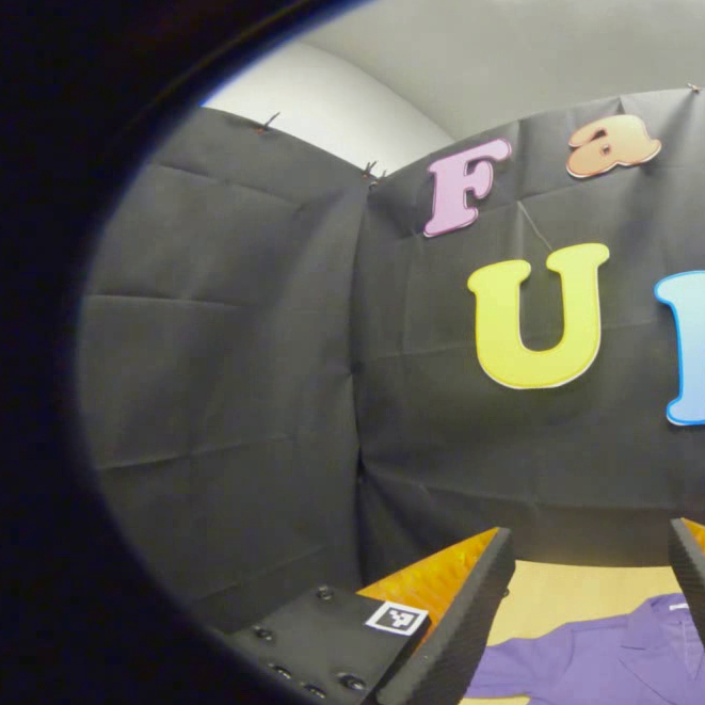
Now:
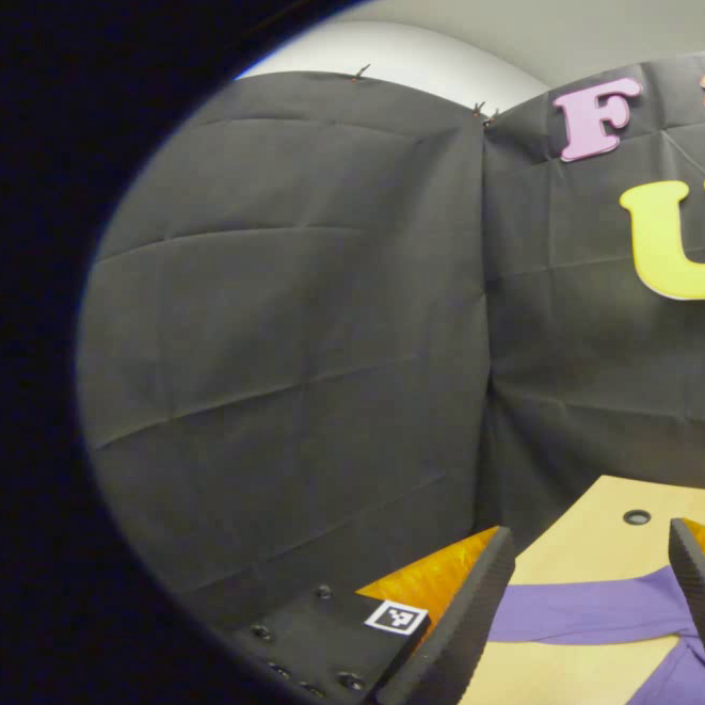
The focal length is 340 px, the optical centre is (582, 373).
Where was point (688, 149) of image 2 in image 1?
[538, 222]
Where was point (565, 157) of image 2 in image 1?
[427, 232]
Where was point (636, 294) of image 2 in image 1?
[480, 382]
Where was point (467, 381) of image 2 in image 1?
[336, 461]
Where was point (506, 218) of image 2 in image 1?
[371, 295]
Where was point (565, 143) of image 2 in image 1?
[429, 216]
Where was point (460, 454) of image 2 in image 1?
[337, 533]
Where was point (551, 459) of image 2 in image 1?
[423, 534]
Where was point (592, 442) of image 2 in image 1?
[454, 522]
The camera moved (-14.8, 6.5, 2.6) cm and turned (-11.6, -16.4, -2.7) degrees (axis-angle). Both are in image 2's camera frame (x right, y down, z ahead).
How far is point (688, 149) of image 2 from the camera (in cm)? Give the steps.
In image 1: (538, 222)
Lens distortion: too large to triangulate
Estimated depth: about 68.0 cm
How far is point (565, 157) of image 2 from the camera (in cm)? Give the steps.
In image 1: (427, 232)
Lens distortion: too large to triangulate
Estimated depth: about 87.9 cm
